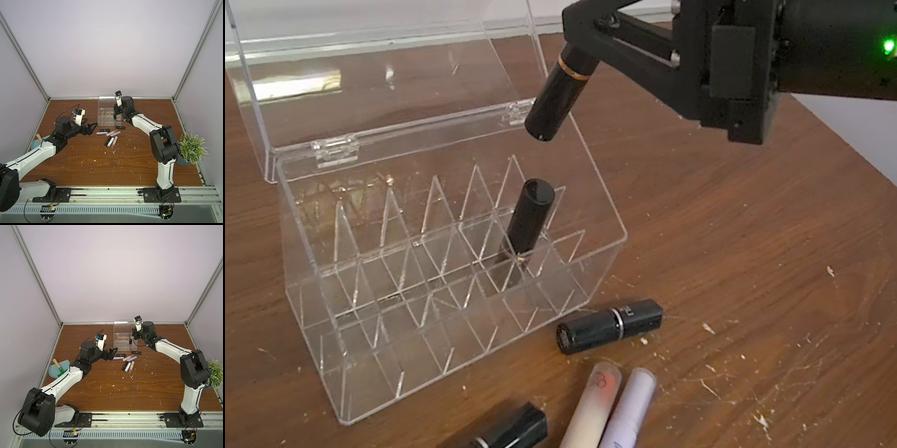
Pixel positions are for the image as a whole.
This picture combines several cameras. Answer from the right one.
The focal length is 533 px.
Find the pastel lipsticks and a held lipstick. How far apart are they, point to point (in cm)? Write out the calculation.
Pastel lipsticks: at (582, 447), depth ≈ 29.3 cm
Held lipstick: at (553, 101), depth ≈ 28.3 cm
Gap across the image ≈ 17.5 cm
Depth gap = 29.3 − 28.3 = 1.0 cm
Straight-line distance = √(gap across the image² + depth gap²) = √(17.5² + 1.0²) = 17.5 cm
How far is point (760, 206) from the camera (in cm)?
51.7
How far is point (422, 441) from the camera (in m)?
0.29
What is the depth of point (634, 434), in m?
0.31
